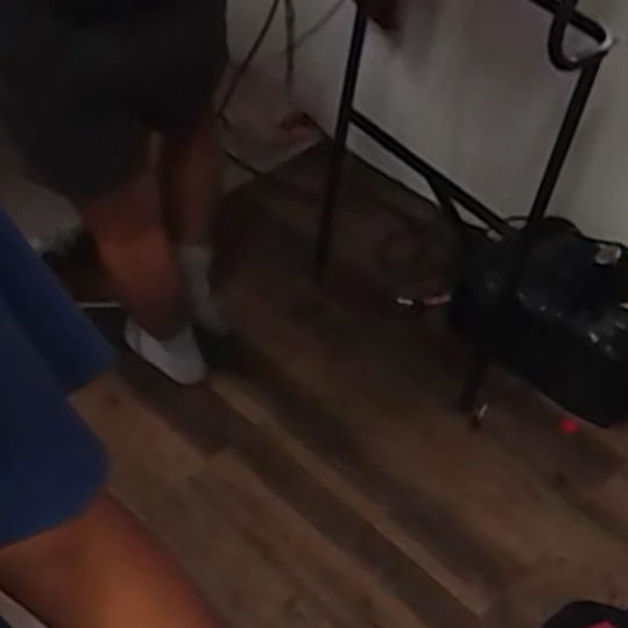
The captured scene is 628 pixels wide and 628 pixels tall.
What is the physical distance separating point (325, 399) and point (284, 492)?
25.8cm

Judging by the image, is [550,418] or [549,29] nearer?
[549,29]

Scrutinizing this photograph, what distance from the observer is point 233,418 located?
6.014 feet

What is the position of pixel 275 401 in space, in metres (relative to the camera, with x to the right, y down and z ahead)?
(-0.083, 0.195, 1.836)

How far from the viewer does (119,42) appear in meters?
1.292

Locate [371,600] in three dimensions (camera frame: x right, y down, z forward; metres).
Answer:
(0.107, 0.549, 1.541)

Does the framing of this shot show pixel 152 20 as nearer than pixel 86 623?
No

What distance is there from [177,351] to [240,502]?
36.9 cm

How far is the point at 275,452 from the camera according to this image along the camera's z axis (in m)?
1.751

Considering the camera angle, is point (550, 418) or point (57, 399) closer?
point (57, 399)

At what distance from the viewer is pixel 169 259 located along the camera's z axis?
161.8cm

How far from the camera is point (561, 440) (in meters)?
1.768

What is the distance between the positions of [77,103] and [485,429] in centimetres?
102.9

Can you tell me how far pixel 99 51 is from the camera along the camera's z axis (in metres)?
1.311

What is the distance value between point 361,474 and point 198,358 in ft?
1.465

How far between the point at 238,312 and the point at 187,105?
2.511 feet

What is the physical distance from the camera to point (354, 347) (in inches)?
78.66

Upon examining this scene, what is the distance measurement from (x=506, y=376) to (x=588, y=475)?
30.1 cm

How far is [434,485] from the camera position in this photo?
5.636 feet

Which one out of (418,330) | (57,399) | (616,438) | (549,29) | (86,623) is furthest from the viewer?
(418,330)

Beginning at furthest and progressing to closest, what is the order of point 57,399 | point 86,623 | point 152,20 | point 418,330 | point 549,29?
point 418,330, point 549,29, point 152,20, point 86,623, point 57,399

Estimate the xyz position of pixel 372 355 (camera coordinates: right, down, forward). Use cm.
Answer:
(13.7, 10.2, 196.6)

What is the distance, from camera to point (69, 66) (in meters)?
1.334
